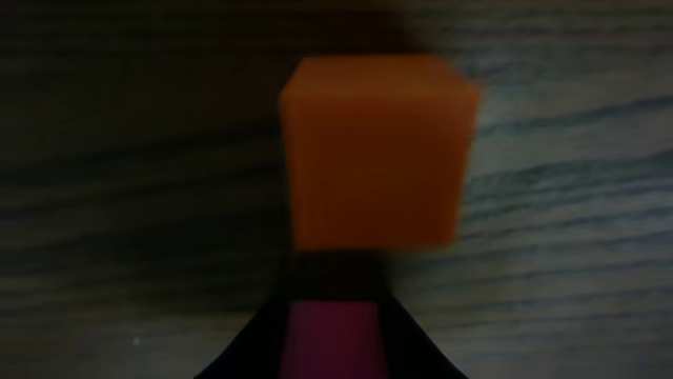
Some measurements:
**Question:** In the real world, how wide is the orange cube at (380, 110)?
A: 41 mm
B: 26 mm
C: 97 mm
D: 63 mm
**Answer:** B

**Question:** What's the depth of the orange cube at (380, 110) in this frame?
A: 46 mm
B: 27 mm
C: 16 mm
**Answer:** A

